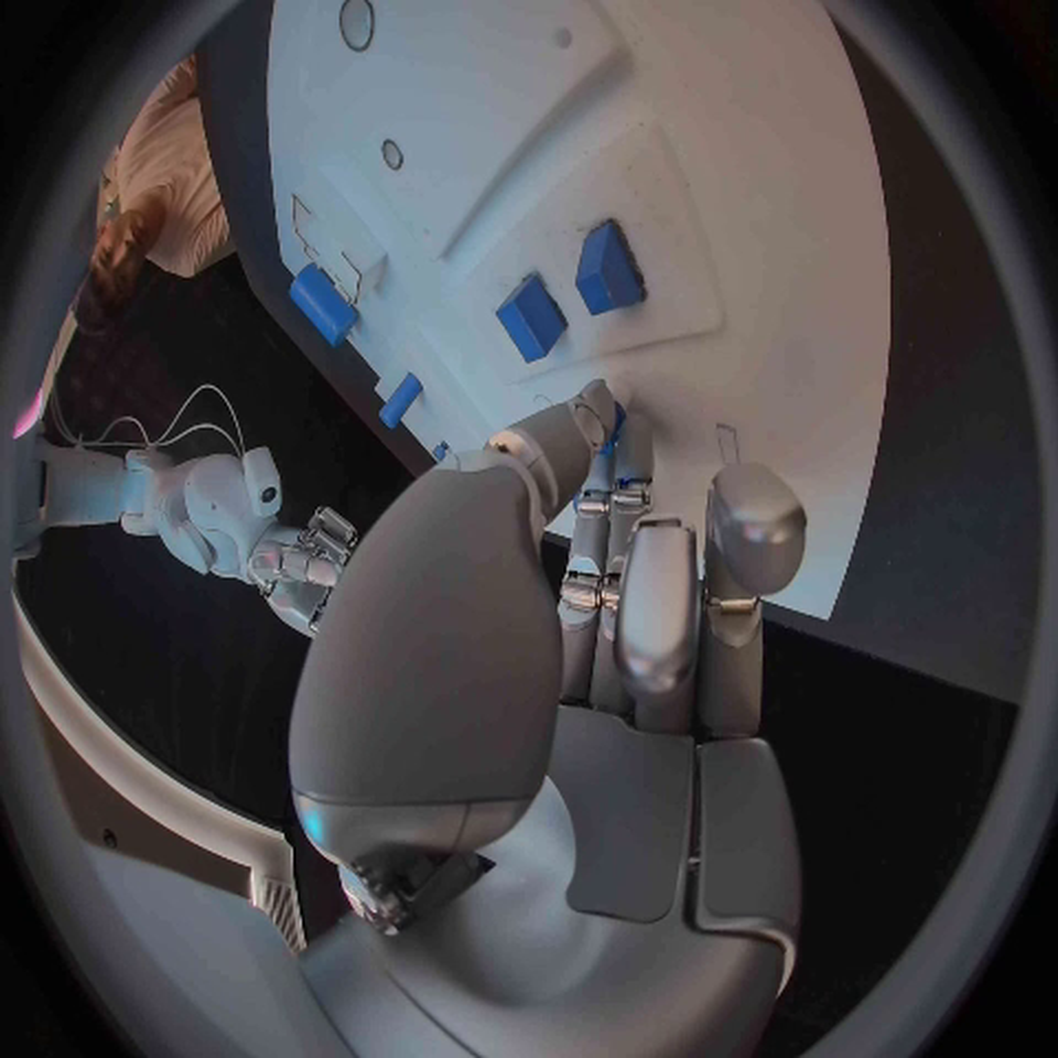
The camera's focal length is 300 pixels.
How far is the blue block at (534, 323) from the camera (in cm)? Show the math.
True size ≈ 2.1 cm
Edges: (514, 291), (549, 347)
Size in pixels = √((549 − 514)² + (347 − 291)²) = 66 px
Distance from the camera = focal length × true size / size in pixels = 300 × 2.1 / 66 = 9.5 cm
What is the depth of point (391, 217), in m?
0.11
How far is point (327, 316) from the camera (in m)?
0.19
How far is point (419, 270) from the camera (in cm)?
13.4
